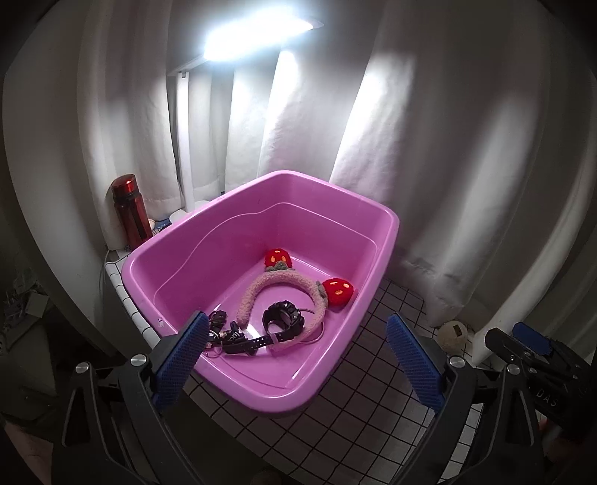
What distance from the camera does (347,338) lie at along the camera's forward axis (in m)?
0.18

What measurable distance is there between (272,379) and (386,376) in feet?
0.64

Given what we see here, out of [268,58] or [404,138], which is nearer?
[404,138]

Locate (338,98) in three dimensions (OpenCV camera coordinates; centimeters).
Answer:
(7.9, -29.8, 37.9)

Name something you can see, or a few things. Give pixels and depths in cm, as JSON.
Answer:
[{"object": "red bottle", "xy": [131, 213], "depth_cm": 40.2}, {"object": "pink plastic tub", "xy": [388, 239], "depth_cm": 30.4}, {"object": "black watch", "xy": [284, 317], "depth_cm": 37.3}, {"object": "fuzzy pink headband", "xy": [278, 277], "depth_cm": 44.3}, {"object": "white desk lamp", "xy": [187, 157], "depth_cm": 48.3}]

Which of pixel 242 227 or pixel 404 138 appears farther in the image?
pixel 242 227

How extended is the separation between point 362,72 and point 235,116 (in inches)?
12.31

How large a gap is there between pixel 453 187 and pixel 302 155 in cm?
30.7

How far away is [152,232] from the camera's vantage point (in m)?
0.53

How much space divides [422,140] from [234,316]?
0.44 metres

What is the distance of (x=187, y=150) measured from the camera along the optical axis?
473 millimetres

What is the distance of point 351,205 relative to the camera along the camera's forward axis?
39.8 cm

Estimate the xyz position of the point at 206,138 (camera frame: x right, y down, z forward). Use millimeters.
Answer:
(-239, -290, 514)

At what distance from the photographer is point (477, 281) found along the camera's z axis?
327mm

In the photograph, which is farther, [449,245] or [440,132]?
[449,245]

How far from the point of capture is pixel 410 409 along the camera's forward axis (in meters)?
0.29

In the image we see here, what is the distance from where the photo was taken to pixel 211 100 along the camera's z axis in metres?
0.48

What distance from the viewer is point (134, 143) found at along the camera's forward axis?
41.0 centimetres
